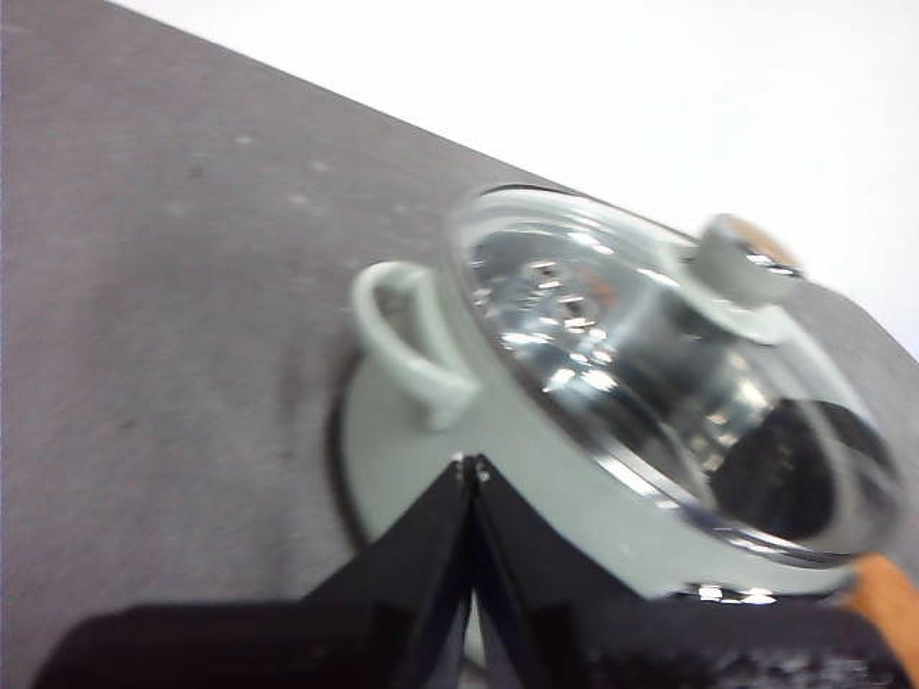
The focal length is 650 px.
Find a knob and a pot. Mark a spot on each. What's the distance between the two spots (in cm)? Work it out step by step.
Knob: pixel (738, 259), depth ≈ 27.0 cm
Pot: pixel (605, 300), depth ≈ 40.0 cm
Gap across the image ≈ 2.9 cm
Depth gap = 40.0 - 27.0 = 13.0 cm
Straight-line distance = sqrt(gap across the image^2 + depth gap^2) = sqrt(2.9^2 + 13.0^2) = 13.3 cm
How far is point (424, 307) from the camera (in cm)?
26.6
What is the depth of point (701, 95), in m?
0.781
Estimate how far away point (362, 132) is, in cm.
68.1
